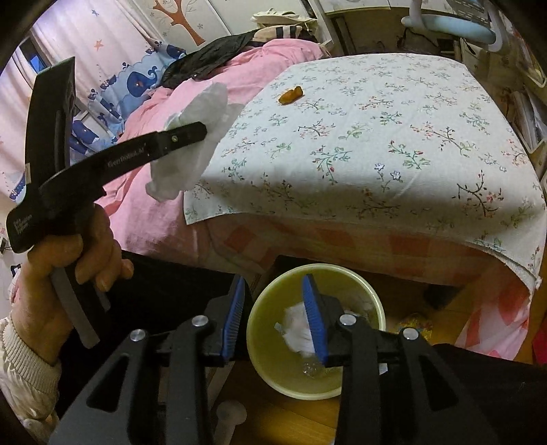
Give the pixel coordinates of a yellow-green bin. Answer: <260, 329>
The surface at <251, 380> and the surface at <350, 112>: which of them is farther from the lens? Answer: The surface at <251, 380>.
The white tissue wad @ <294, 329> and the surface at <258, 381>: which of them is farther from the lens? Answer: The surface at <258, 381>.
